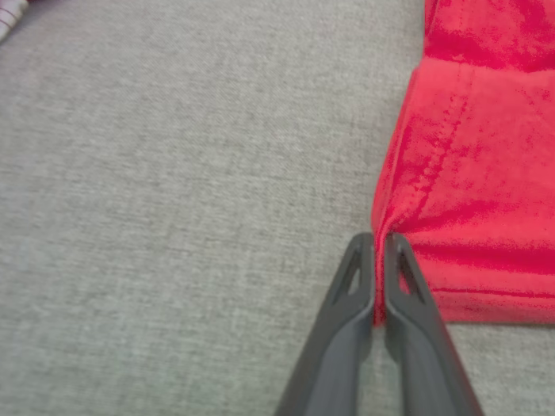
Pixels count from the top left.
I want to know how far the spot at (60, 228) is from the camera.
12.5 cm.
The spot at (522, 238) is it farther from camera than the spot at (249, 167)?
No.
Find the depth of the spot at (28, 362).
10.4 cm.
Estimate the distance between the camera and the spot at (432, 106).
12.7 cm.
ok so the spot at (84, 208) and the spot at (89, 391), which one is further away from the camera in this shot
The spot at (84, 208).
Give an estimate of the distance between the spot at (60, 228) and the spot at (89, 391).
4.8 cm.
